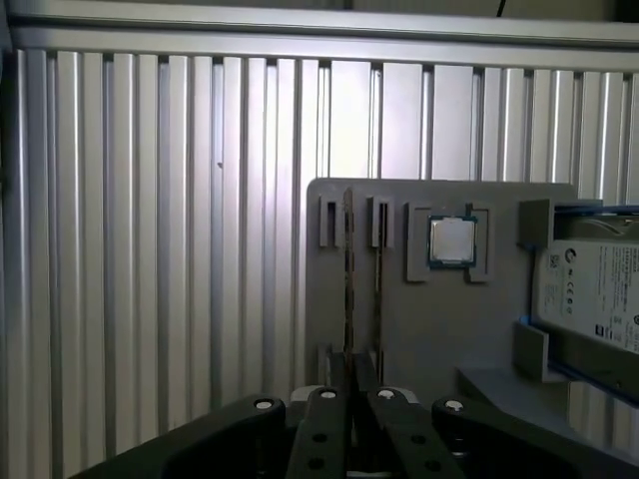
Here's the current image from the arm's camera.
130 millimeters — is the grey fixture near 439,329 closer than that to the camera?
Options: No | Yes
No
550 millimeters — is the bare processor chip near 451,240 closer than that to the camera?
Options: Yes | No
Yes
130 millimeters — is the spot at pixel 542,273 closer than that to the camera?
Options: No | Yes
No
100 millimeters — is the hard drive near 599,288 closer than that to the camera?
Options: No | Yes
No
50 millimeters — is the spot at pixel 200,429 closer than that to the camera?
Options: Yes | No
No
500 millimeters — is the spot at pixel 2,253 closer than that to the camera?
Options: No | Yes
Yes
